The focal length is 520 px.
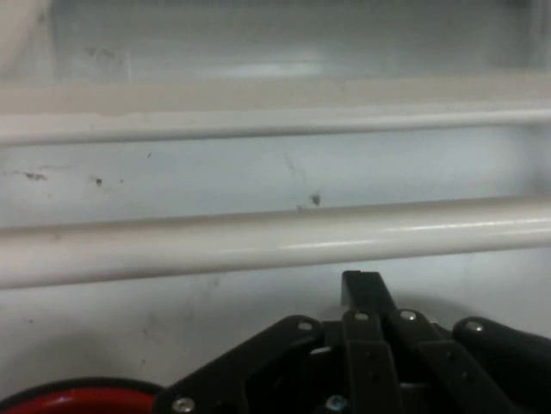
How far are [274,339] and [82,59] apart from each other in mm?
263

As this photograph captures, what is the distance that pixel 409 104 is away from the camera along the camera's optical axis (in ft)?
0.51

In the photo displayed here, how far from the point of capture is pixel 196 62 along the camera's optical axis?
334 millimetres

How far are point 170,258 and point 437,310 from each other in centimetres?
20.2

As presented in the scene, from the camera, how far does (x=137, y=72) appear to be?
32.7 cm

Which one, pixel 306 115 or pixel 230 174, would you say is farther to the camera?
pixel 230 174

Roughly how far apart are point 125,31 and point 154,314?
18.0 cm

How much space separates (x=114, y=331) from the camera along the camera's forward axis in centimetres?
28.3

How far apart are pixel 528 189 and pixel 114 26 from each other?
288mm

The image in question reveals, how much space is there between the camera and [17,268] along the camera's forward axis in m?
0.16

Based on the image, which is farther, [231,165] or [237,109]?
[231,165]

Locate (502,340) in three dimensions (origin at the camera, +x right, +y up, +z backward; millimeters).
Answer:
(56, -33, -129)

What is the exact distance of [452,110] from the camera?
0.513ft

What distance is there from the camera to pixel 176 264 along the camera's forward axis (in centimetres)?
17.5

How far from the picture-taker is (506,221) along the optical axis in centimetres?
19.5

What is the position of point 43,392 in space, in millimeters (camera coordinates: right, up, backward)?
(-93, -74, -209)
